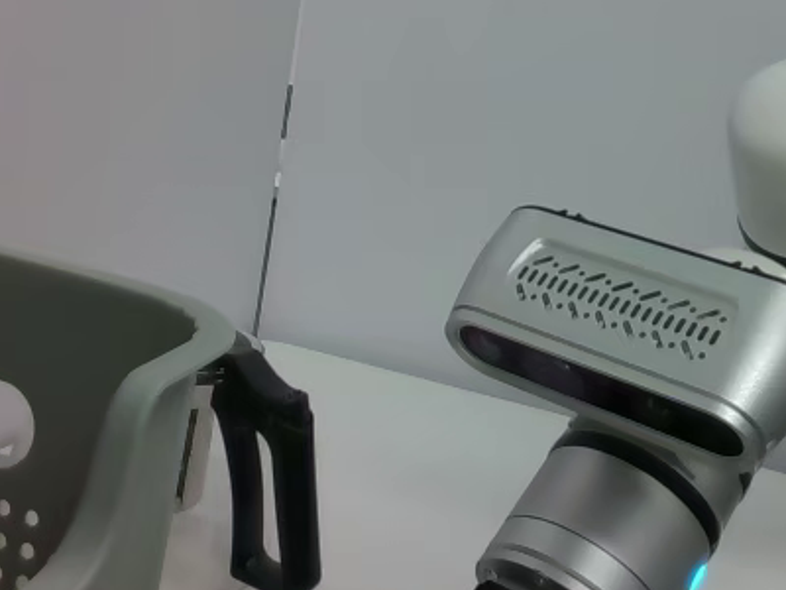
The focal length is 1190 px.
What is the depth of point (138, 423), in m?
0.256
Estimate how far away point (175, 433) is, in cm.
29.3
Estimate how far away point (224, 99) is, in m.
0.844
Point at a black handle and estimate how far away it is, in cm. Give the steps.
Pixel: (254, 404)
Opposite edges: (229, 471), (314, 462)
Size in pixels = √((314 − 229)² + (471 − 462)²) = 85 px
True size ≈ 4.0 cm
Distance from the camera = focal length × true size / size in pixels = 1190 × 4.0 / 85 = 56.0 cm
